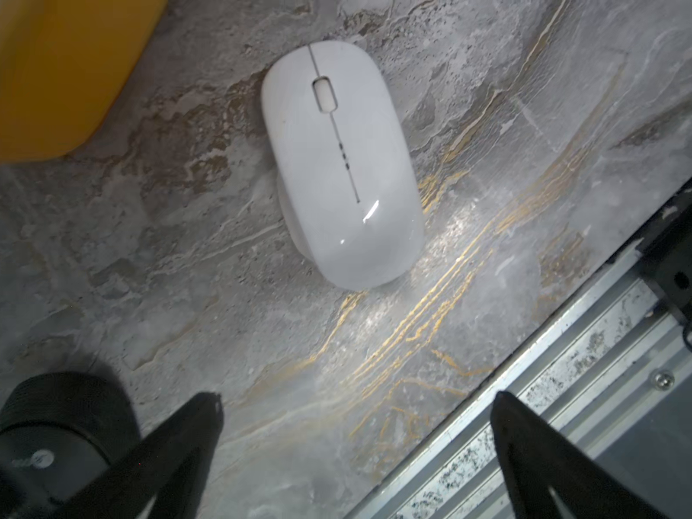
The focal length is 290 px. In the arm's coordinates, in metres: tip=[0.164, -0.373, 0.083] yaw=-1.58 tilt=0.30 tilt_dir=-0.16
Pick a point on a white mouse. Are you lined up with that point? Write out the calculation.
White mouse: at (349, 197)
Where the gripper would land: (351, 317)
Offset right in the picture ≈ -0.002 m
Offset up in the picture ≈ 0.065 m
Picture right, in the arm's axes = (cos(yaw), sin(yaw)) = (cos(-1.58), sin(-1.58)) = (-0.009, -1.000)
Picture up, in the arm's axes = (-sin(yaw), cos(yaw)) = (1.000, -0.009)
Move = offset right × picture right + offset up × picture up = -0.002 × (-0.009, -1.000) + 0.065 × (1.000, -0.009) = (0.065, 0.001) m
Target = tip + move = (0.164, -0.373) + (0.065, 0.001) = (0.229, -0.372) m
Length of the move = √(0.065² + 0.001²) = 0.065 m
Lined up (within 0.02 m)? 0.065 ≥ 0.02, so no
